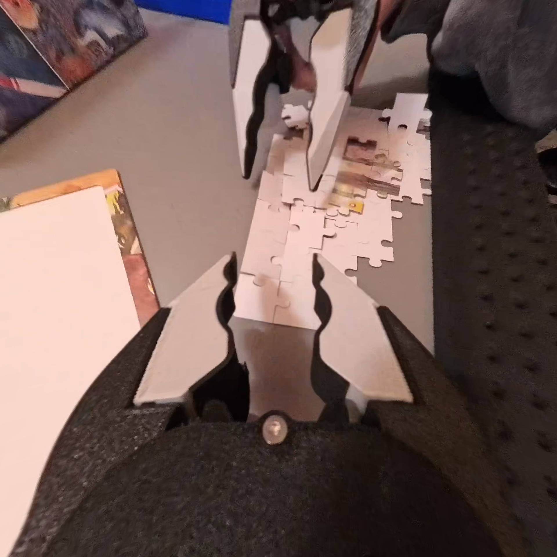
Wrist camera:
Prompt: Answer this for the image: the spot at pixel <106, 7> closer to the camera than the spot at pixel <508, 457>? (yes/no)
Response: No

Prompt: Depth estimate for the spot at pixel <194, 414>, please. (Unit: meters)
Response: 0.07 m

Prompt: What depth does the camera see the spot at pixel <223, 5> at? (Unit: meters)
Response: 0.32 m

